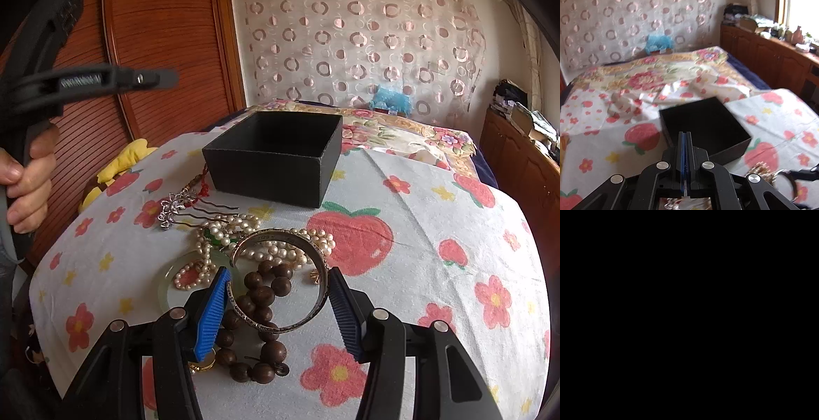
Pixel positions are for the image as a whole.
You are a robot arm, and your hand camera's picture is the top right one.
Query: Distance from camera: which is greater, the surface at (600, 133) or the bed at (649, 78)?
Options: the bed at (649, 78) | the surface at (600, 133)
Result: the bed at (649, 78)
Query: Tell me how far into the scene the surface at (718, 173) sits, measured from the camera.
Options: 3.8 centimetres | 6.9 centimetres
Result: 6.9 centimetres
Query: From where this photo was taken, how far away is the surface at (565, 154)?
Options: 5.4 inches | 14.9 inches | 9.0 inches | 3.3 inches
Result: 9.0 inches
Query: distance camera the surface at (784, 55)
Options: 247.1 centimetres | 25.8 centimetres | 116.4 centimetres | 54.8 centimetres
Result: 116.4 centimetres
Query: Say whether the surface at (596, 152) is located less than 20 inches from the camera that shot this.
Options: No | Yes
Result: Yes
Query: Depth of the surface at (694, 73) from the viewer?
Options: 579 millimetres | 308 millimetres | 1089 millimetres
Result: 1089 millimetres
